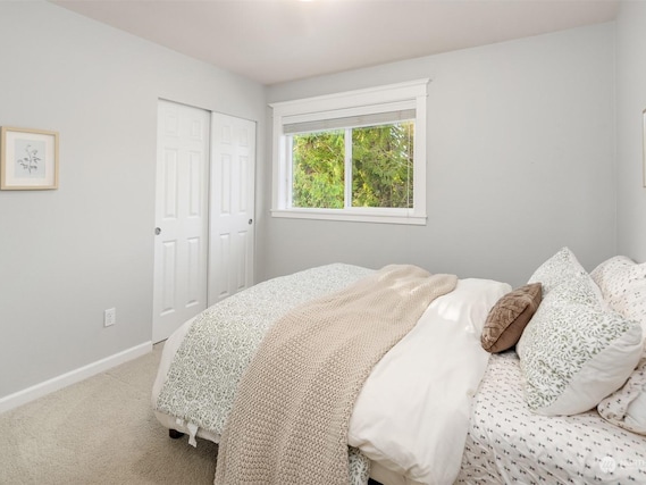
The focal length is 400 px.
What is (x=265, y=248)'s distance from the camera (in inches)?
169

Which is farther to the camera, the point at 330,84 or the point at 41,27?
the point at 330,84

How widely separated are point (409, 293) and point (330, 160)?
216cm

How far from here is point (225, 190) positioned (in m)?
3.80

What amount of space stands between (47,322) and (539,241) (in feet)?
11.2

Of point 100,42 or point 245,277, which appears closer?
point 100,42

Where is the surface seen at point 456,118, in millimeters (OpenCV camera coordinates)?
(1081, -999, 3213)

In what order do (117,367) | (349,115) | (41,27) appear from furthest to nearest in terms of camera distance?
(349,115)
(117,367)
(41,27)

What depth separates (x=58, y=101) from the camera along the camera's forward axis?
2.46 m

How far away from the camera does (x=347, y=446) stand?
1291mm

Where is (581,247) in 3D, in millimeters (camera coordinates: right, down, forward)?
(1847, 32, 2847)

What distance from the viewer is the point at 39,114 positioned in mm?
2371

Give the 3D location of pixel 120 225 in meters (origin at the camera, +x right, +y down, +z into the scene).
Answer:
(-1.48, -0.12, 2.89)

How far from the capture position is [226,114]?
374 cm

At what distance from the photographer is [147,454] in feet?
6.09

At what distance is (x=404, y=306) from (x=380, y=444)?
0.85 metres

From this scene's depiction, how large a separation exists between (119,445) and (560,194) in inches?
125

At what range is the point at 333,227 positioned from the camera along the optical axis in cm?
387

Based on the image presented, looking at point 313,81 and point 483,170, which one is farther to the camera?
point 313,81

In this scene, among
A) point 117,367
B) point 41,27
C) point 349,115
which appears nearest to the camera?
point 41,27

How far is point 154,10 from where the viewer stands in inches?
99.2

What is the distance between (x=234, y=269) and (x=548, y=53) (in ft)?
10.5

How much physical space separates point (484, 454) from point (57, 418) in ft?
7.23
